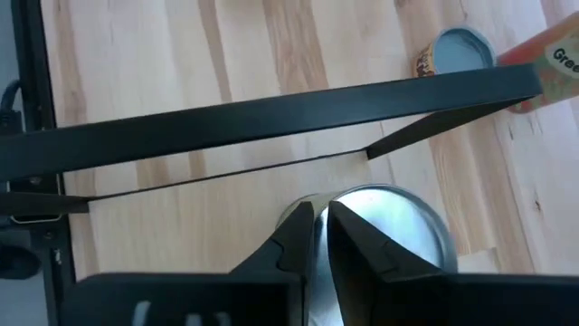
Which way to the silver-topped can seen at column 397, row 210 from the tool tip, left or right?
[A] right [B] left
[A]
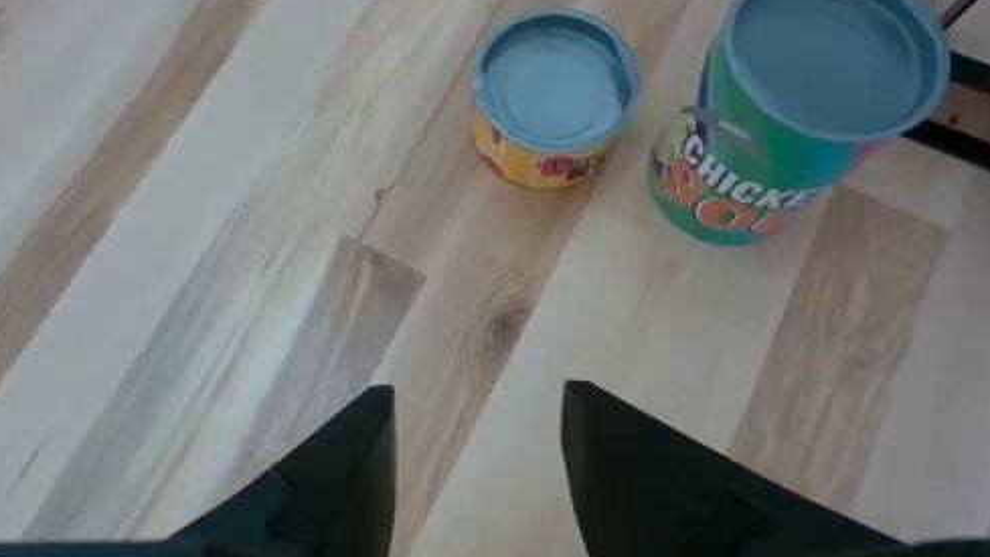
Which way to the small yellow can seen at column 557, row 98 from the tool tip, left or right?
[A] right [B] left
[A]
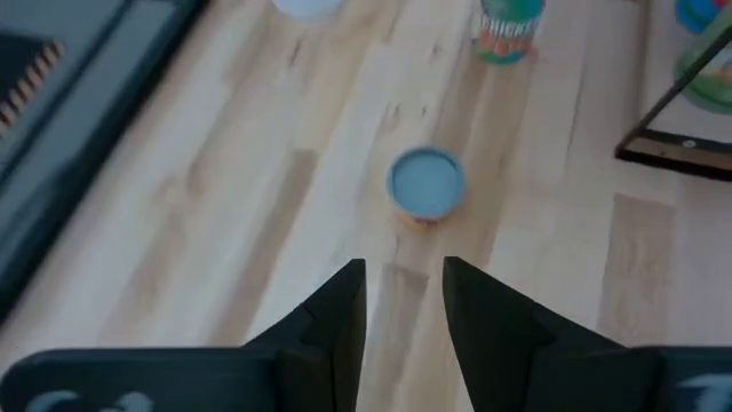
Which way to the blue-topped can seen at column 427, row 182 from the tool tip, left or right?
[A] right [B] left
[A]
